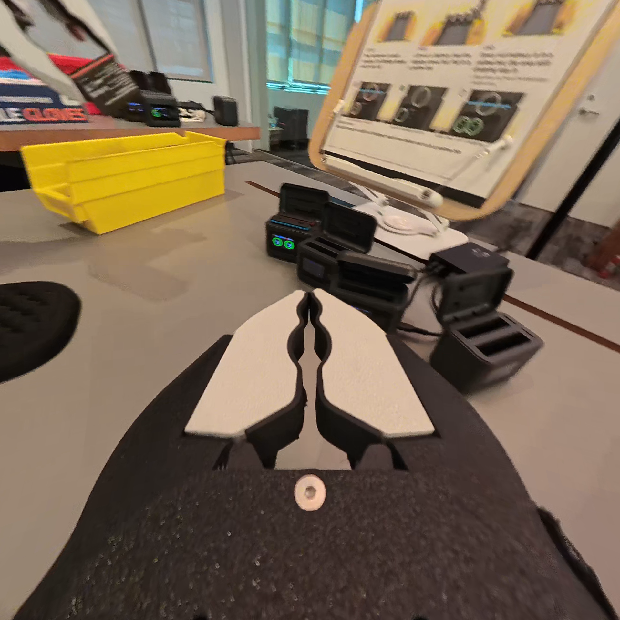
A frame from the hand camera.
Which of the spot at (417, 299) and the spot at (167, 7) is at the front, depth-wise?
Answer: The spot at (417, 299)
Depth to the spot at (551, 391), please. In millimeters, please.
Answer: 245 mm
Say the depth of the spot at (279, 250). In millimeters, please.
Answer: 375 mm
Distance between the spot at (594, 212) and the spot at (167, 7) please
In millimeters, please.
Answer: 5178 mm
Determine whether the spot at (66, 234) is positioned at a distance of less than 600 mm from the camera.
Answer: Yep
